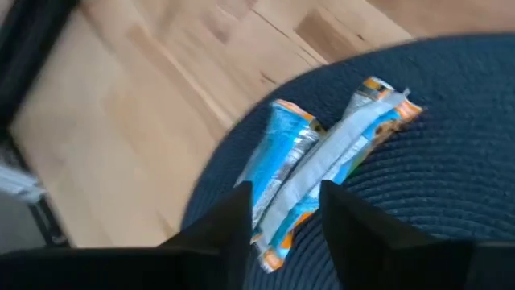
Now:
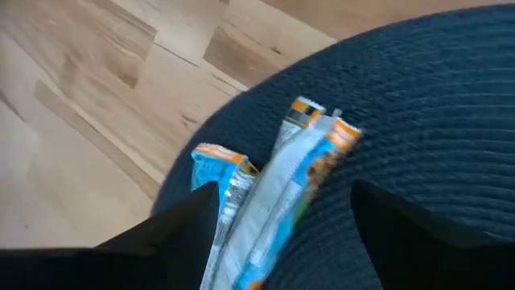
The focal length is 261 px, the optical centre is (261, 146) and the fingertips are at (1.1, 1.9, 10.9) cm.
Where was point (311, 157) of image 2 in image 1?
[381, 120]
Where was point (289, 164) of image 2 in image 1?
[361, 123]
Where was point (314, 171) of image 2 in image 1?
[381, 131]
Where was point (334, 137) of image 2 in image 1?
[400, 110]
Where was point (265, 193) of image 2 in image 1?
[334, 143]
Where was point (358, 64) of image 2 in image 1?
[428, 60]
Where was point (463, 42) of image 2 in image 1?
out of view
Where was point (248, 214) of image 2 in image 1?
[315, 158]
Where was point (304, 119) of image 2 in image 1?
[375, 94]
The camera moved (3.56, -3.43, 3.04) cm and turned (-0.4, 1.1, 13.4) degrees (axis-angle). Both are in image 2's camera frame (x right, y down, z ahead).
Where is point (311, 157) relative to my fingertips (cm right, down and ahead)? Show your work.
In image 1: (381, 120)
Lens distortion: small
Corrected for the turn = (381, 120) rotated by (0.4, -1.1, -13.4) degrees = (366, 92)
Shift in y = 92 - 157 = -65 px
Pixels from centre = 92 - 146 = -54 px
Depth = (focal length · move down - pixels from centre · move ahead) / shift = (261 · (-3.43) - (-54) · 3.04) / (-65) = (-895.23 - (-164.16)) / (-65) = -731.07 / (-65) = 11.2 cm
Right of the camera = (x - centre x) · depth / focal length = (311 - 261) · 11.2 / 261 = 2.1 cm
Down from the camera = (y - centre y) · depth / focal length = (157 - 146) · 11.2 / 261 = 0.5 cm
From the fingertips = (right, down, depth) - fingertips = (2.1, 0.5, 11.2) - (1.1, 1.9, 10.9) = (1.0, -1.4, 0.3) cm
If I closed now, would that point be between the fingertips? maybe
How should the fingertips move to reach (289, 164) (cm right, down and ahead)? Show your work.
In image 1: (361, 123)
Lens distortion: small
Corrected for the turn = (361, 123) rotated by (0.4, -1.1, -13.4) degrees = (347, 100)
Shift in y = 100 - 164 = -64 px
Pixels from centre = 100 - 146 = -46 px
Depth = (focal length · move down - pixels from centre · move ahead) / shift = (261 · (-3.43) - (-46) · 3.04) / (-64) = (-895.23 - (-139.84)) / (-64) = -755.39 / (-64) = 11.8 cm
Right of the camera = (x - centre x) · depth / focal length = (289 - 261) · 11.8 / 261 = 1.3 cm
Down from the camera = (y - centre y) · depth / focal length = (164 - 146) · 11.8 / 261 = 0.8 cm
From the fingertips = (right, down, depth) - fingertips = (1.3, 0.8, 11.8) - (1.1, 1.9, 10.9) = (0.2, -1.1, 0.9) cm
If I closed now, would that point be between the fingertips? maybe
